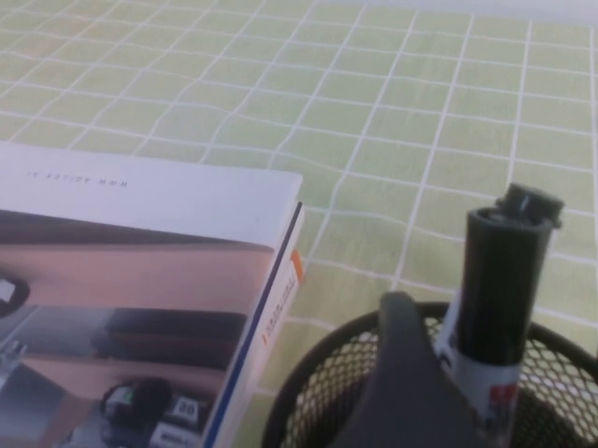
pixel (227, 146) camera range (inches): 15.6
pixel (462, 360) depth (inches): 5.4
pixel (290, 44) depth from viewpoint (inches): 20.0
larger camera distance pixel (169, 233) or pixel (306, 135): pixel (306, 135)
real distance pixel (227, 146) to pixel (462, 360) (inches): 11.3
